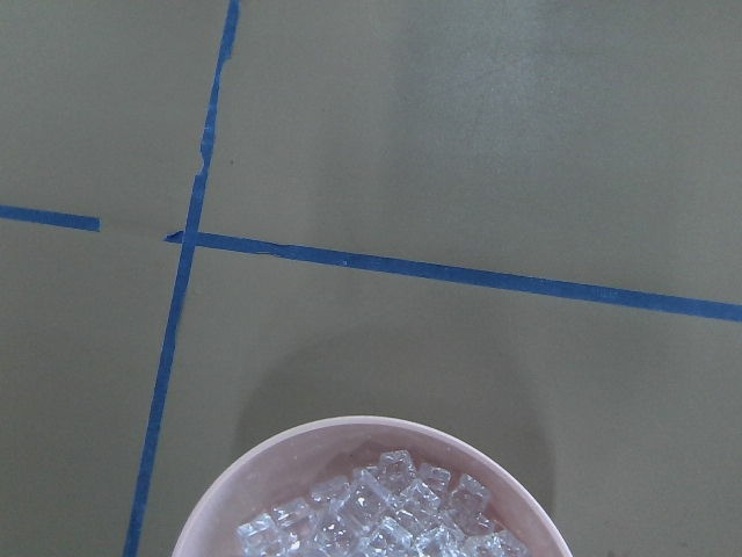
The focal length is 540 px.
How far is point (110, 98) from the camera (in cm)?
40.3
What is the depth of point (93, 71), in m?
0.408
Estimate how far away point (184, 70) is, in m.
0.395
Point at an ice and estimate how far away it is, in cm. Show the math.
Pixel: (436, 476)
Edge pixels: (418, 475), (448, 485)
Size in the image = √((448 - 418)² + (485 - 475)²) = 32 px
Real size ≈ 1.8 cm
Distance = focal length × real size / size in the image = 540 × 1.8 / 32 = 30.4 cm
